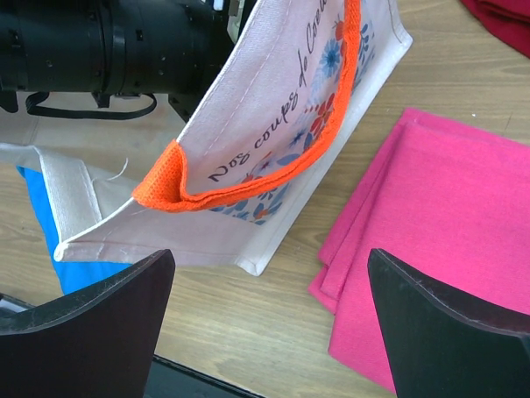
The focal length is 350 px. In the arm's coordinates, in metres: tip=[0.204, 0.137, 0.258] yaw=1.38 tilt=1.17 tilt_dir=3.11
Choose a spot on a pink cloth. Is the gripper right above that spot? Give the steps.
Pink cloth: at (458, 199)
Going straight down, the gripper lands at: (353, 283)
Error right in the picture ≈ 0.105 m
Error up in the picture ≈ 0.075 m
Picture right, in the arm's axes = (cos(yaw), sin(yaw)) = (cos(1.38), sin(1.38)) = (0.190, 0.982)
Picture up, in the arm's axes = (-sin(yaw), cos(yaw)) = (-0.982, 0.190)
Move = error right × picture right + error up × picture up = 0.105 × (0.190, 0.982) + 0.075 × (-0.982, 0.190) = (-0.054, 0.117) m
New position = tip + move = (0.204, 0.137) + (-0.054, 0.117) = (0.150, 0.254) m
Length of the move = √((-0.054)² + 0.117²) = 0.129 m
Lined up (within 0.02 m)? 0.129 ≥ 0.02, so no
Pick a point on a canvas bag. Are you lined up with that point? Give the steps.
Canvas bag: at (267, 131)
Going straight down, the gripper lands at: (353, 283)
Error right in the picture ≈ -0.029 m
Error up in the picture ≈ 0.099 m
Picture right, in the arm's axes = (cos(yaw), sin(yaw)) = (cos(1.38), sin(1.38)) = (0.190, 0.982)
Picture up, in the arm's axes = (-sin(yaw), cos(yaw)) = (-0.982, 0.190)
Move = error right × picture right + error up × picture up = -0.029 × (0.190, 0.982) + 0.099 × (-0.982, 0.190) = (-0.103, -0.010) m
New position = tip + move = (0.204, 0.137) + (-0.103, -0.010) = (0.101, 0.127) m
Length of the move = √((-0.103)² + (-0.010)²) = 0.103 m
Lined up (within 0.02 m)? 0.103 ≥ 0.02, so no
